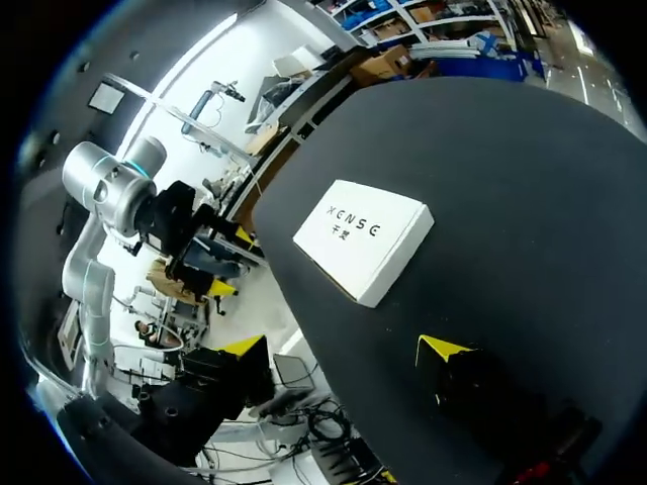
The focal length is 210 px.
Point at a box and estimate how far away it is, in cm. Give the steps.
Location: (362, 232)
Edge pixels: (329, 277), (393, 193)
Apparent size = √((393 - 329)² + (277 - 193)²) = 106 px
Actual size ≈ 14.7 cm
Distance from the camera = focal length × actual size / apparent size = 210 × 14.7 / 106 = 29.1 cm
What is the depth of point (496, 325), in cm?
16.7
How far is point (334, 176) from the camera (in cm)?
48.5
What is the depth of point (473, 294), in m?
0.20
